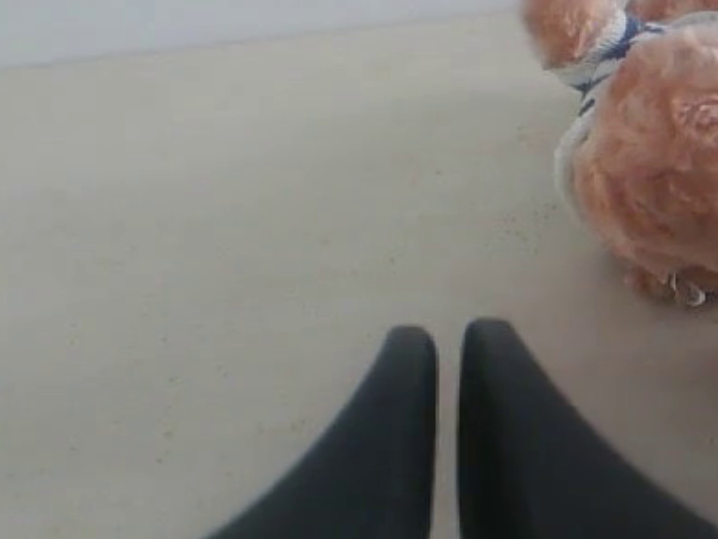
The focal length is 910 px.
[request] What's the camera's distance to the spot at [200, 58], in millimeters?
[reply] 682 mm.
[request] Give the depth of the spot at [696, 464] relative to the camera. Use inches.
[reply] 12.6 in.
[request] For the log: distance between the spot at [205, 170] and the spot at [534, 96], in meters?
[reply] 0.203 m.
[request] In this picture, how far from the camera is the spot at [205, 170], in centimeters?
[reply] 54.7 cm.
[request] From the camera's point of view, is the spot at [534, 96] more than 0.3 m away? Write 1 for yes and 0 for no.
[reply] 1
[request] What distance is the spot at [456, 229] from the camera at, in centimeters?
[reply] 45.4 cm.
